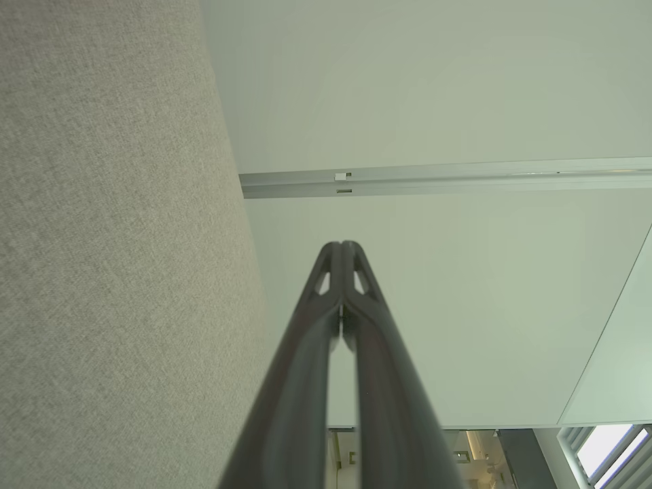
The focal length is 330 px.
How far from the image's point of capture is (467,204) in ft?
2.337

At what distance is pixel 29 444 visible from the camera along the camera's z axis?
5.46 inches

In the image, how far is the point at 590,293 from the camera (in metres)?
0.818

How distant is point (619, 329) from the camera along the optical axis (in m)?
0.879

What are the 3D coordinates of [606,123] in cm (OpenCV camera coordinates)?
(51.7, -22.3, 58.5)

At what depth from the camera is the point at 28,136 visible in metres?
0.137

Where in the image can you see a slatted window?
(606, 447)

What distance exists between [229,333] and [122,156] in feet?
0.675

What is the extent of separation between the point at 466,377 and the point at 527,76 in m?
0.850

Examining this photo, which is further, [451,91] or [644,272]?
[644,272]

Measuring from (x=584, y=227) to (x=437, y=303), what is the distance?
0.373m

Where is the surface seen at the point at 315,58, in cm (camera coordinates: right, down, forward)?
(-1.7, -32.2, 56.8)

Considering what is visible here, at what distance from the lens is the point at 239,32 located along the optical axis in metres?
0.553

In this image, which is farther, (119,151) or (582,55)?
(582,55)

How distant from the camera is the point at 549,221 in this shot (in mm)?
717

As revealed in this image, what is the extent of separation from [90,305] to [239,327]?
0.208m

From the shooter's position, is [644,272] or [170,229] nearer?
[170,229]

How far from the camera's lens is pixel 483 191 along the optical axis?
69.1 centimetres
